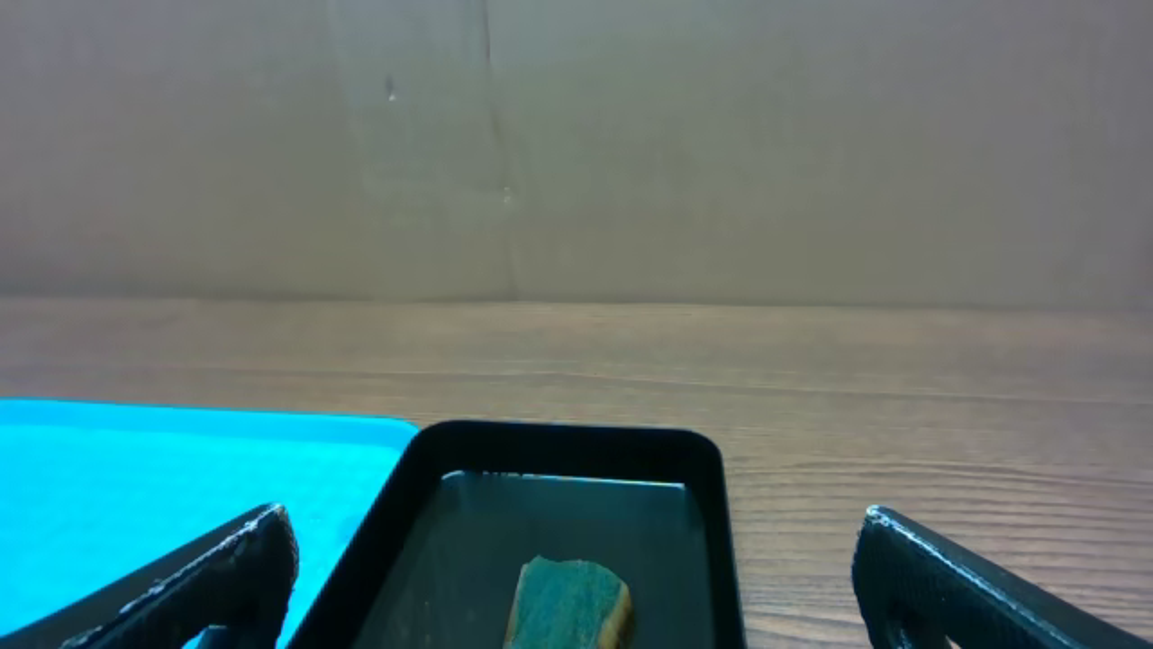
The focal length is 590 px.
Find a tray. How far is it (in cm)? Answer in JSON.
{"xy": [507, 493], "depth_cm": 36.9}
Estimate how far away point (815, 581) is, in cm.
30.5
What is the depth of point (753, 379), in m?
0.49
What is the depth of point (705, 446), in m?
0.35
